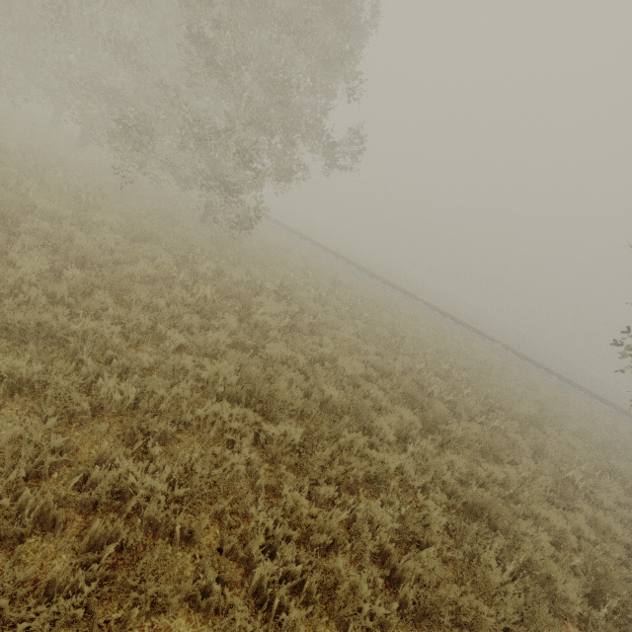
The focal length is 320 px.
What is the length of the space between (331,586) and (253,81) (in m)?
13.0

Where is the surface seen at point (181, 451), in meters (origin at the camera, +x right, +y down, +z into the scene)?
(-1.82, 1.83, 4.26)

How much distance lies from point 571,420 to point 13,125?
30.1 meters

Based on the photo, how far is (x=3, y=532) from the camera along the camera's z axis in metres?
2.59

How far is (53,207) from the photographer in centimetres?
796

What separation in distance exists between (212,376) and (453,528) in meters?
4.63

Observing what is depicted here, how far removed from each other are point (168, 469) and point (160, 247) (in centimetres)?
802

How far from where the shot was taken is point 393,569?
13.0 feet

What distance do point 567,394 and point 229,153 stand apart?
2520 cm

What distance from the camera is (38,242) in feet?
22.1

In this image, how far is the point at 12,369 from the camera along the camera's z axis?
3732 millimetres

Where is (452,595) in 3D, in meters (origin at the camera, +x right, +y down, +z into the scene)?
(1.50, 3.06, 3.46)

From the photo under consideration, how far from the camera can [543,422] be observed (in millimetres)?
11984

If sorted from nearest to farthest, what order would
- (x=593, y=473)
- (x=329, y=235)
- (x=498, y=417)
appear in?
(x=498, y=417), (x=593, y=473), (x=329, y=235)

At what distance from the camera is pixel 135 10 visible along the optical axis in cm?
1249

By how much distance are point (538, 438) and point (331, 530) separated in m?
8.88

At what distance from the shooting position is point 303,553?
3.52 meters

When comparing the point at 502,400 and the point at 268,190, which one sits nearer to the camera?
the point at 502,400

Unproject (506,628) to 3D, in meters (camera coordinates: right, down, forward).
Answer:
(2.41, 3.96, 4.01)

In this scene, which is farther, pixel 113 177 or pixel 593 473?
pixel 113 177

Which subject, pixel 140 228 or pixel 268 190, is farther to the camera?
pixel 268 190

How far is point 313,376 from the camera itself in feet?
22.9

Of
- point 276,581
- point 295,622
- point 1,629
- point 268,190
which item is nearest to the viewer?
point 1,629
